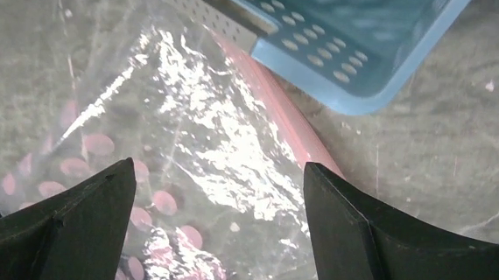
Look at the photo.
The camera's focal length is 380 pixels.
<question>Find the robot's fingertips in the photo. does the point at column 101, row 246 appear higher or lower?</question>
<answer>lower</answer>
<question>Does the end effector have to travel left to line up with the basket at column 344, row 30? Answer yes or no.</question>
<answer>no</answer>
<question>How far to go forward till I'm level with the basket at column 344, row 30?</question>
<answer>4.6in</answer>
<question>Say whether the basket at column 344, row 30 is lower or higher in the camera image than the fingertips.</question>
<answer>higher</answer>
